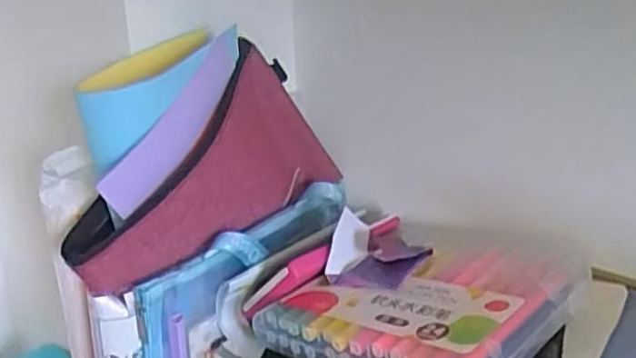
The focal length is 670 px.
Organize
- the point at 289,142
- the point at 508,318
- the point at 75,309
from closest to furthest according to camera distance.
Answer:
the point at 508,318 < the point at 75,309 < the point at 289,142

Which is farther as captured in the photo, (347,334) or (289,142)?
(289,142)

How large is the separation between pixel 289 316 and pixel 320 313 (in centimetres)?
2.6

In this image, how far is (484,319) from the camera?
1.379 ft

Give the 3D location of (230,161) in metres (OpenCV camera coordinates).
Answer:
(-0.068, -0.014, 0.516)

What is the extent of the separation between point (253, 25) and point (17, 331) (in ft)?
1.529

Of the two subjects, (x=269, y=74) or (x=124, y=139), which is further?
(x=269, y=74)

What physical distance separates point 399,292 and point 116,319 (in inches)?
8.00

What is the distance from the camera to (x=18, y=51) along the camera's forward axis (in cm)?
81.0

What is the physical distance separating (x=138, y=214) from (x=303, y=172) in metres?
0.184

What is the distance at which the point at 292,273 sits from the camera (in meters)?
0.509

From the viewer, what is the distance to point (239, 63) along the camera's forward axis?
506mm

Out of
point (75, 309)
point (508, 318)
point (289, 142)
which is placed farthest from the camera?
point (289, 142)

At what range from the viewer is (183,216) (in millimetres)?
485

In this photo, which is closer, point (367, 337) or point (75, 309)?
point (367, 337)

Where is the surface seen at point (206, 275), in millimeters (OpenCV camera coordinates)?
(-86, 75, 516)

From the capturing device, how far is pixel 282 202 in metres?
0.584

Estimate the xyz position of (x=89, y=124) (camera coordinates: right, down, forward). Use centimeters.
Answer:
(-14.8, -3.6, 43.3)

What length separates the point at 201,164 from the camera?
1.583 ft

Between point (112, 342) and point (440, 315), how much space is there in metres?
0.234

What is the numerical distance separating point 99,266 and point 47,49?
453 mm

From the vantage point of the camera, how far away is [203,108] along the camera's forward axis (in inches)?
19.83

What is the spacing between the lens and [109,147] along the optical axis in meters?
0.449
